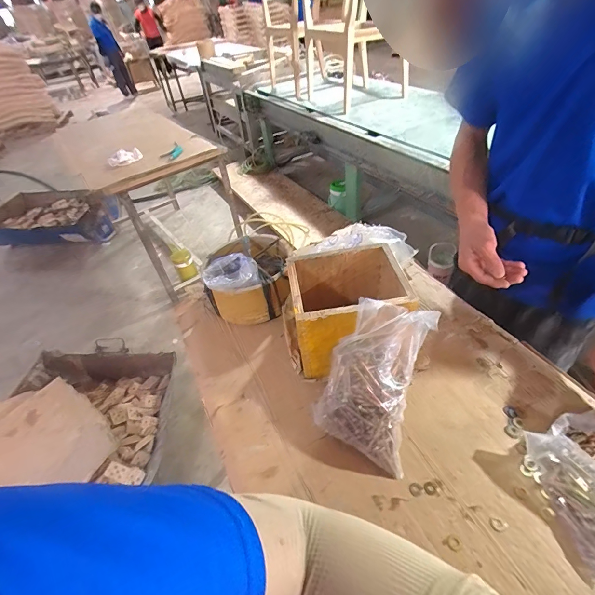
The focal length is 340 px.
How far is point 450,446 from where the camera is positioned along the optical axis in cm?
56.8

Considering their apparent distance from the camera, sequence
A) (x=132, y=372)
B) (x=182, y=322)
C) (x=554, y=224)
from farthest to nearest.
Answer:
(x=132, y=372), (x=182, y=322), (x=554, y=224)

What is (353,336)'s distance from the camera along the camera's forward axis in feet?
1.906

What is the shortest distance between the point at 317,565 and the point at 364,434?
1.090ft

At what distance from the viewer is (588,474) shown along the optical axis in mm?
505

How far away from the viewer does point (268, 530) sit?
0.220m

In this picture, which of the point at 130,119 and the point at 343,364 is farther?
the point at 130,119

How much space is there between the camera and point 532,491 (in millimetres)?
505

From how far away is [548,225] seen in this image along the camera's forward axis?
63.3 centimetres

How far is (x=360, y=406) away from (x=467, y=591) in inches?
13.34

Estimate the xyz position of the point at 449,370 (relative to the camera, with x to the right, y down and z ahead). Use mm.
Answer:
(297, 142, 669)

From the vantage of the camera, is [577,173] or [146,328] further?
[146,328]

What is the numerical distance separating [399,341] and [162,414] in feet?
4.138

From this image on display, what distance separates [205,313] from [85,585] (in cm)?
73.8

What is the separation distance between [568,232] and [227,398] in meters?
0.709

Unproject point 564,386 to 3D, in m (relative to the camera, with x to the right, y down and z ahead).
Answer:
(0.484, 0.162, 0.622)

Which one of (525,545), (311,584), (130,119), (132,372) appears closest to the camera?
(311,584)

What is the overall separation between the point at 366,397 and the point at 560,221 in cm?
47.0

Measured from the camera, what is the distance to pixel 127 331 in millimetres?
2053

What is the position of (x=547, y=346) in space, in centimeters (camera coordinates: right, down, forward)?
(54.0, 10.7, 74.2)

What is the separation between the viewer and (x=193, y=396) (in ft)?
5.391

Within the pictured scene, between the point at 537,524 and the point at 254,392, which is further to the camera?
the point at 254,392

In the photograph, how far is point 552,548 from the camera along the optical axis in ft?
1.490
